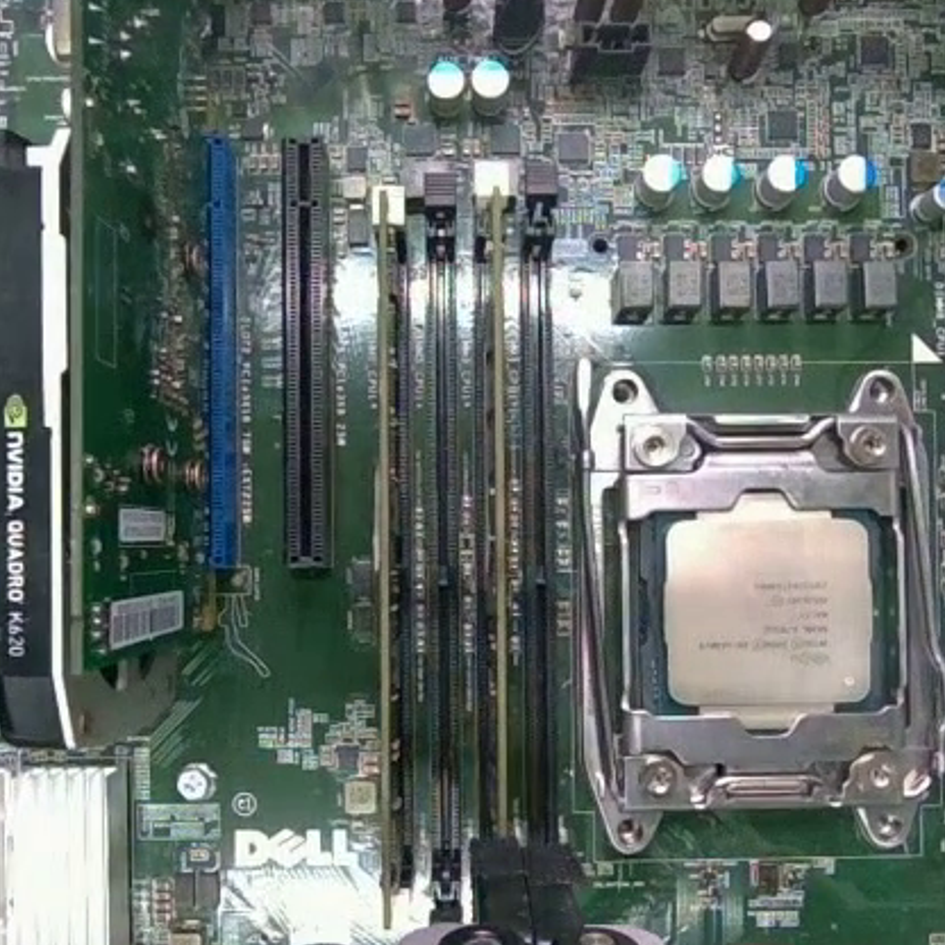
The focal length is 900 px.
If the processor chip at (771, 621) and the graphics card at (32, 500) exchange spots in this image, where does the graphics card at (32, 500) sit relative to the processor chip at (771, 621), right or left?
right
To switch this shot from landscape to portrait, suppose you rotate it a quarter turn to the right, clockwise. Would the graphics card at (32, 500) then sit below or above the processor chip at (771, 621)?
above
With the camera held level facing north, which way from centre lies the motherboard at (296, 848), east or west?
west
